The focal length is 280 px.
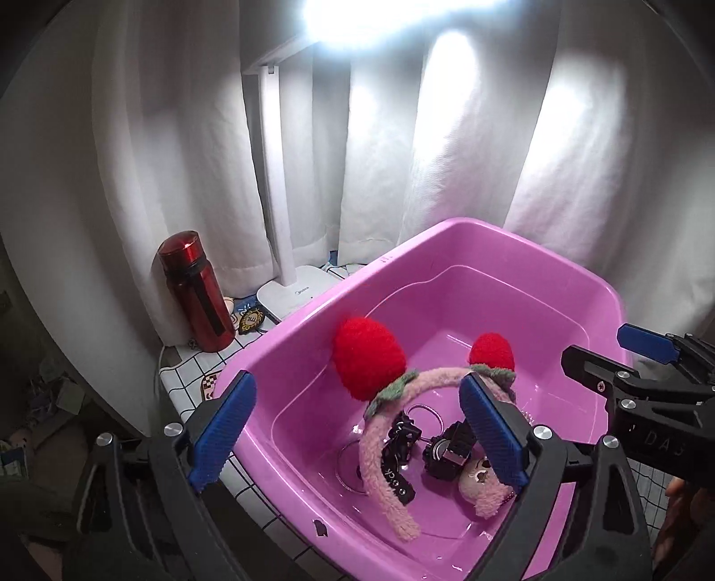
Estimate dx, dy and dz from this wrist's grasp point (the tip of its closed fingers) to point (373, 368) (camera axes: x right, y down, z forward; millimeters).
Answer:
(11, 15, 67)

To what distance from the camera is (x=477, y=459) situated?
231 mm

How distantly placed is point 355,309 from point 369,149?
0.955ft

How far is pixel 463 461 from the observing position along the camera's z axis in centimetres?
21.3

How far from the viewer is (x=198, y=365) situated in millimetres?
367

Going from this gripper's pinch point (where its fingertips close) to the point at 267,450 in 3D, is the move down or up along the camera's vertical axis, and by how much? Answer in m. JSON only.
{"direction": "down", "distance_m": 0.044}

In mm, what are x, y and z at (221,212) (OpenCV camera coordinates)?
(-213, -136, 375)

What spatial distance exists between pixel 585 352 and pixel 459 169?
246 millimetres

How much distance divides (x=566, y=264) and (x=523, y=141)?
0.166m

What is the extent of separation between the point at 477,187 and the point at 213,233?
40.4 centimetres

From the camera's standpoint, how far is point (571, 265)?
0.256 metres

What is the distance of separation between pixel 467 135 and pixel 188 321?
0.446 metres

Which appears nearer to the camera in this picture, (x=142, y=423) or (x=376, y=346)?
(x=376, y=346)

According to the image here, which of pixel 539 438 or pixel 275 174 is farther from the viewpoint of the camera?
pixel 275 174

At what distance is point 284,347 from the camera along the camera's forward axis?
0.579 feet

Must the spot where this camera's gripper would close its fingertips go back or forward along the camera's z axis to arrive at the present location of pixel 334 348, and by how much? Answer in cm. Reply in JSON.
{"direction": "forward", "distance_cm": 8.6}

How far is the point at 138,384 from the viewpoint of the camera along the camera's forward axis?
1.289 feet

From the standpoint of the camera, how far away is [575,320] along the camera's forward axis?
0.270m

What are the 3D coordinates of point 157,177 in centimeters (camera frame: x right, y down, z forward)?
(-29.9, -18.3, 29.8)

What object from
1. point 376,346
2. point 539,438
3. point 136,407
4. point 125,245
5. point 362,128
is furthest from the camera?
point 136,407

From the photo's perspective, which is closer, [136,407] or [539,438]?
[539,438]

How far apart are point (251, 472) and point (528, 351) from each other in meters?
0.371

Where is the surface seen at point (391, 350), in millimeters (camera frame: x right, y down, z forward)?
(25, 38, 205)

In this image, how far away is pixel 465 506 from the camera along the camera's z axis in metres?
0.221

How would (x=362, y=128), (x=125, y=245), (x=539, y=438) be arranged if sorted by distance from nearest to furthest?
(x=539, y=438) → (x=125, y=245) → (x=362, y=128)

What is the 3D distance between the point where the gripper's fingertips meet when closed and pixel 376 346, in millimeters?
73

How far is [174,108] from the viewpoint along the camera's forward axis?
253 millimetres
